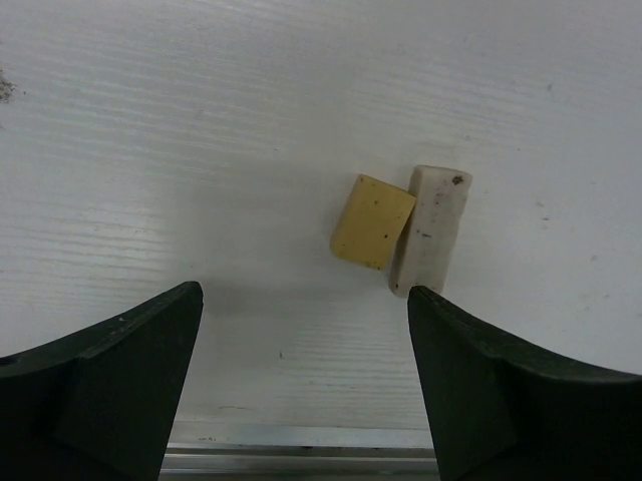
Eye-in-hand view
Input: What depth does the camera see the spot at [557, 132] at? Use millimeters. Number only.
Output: 156
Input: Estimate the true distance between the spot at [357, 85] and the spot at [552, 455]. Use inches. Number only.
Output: 4.8
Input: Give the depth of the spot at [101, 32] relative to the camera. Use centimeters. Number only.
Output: 12.4
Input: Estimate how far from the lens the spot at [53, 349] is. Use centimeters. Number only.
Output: 8.3
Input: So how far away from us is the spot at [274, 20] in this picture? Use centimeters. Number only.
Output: 12.9
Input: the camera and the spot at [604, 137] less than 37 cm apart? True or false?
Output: True.
